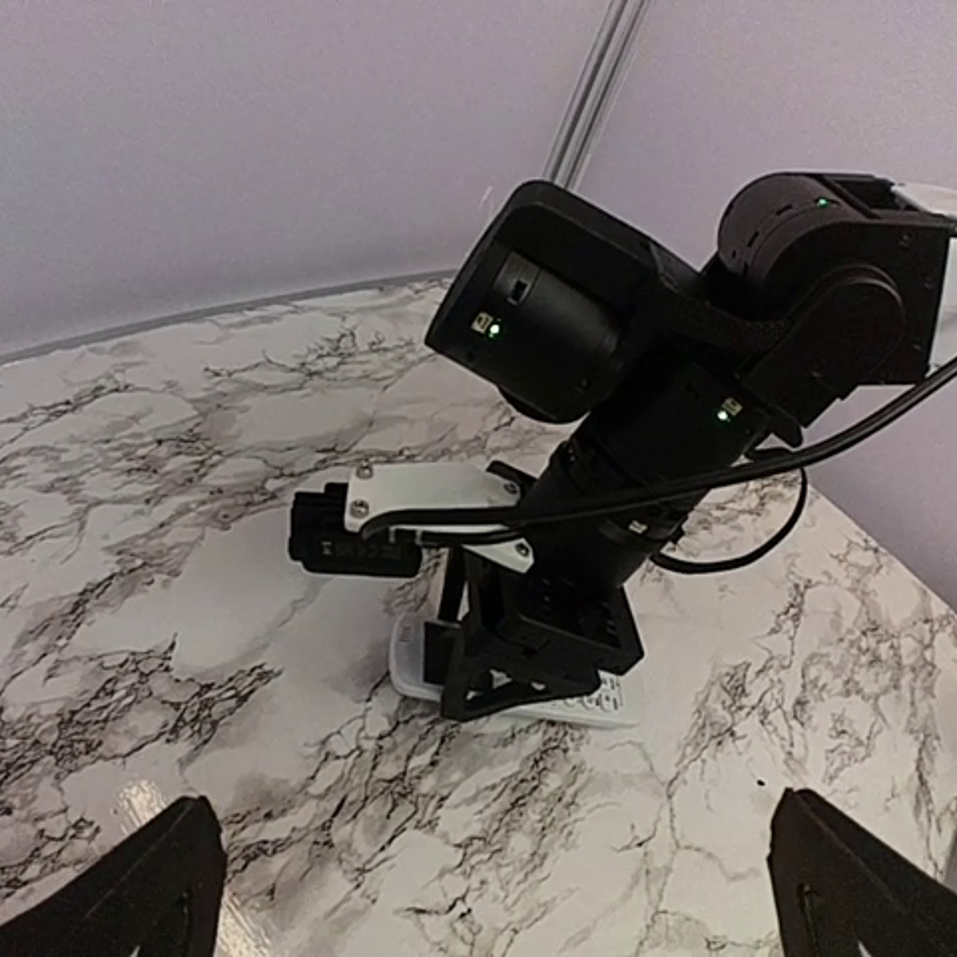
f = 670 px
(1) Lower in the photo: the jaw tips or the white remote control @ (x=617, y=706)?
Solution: the jaw tips
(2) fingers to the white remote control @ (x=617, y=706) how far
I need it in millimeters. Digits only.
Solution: 287
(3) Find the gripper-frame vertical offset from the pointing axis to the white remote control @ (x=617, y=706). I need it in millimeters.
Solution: 171 down
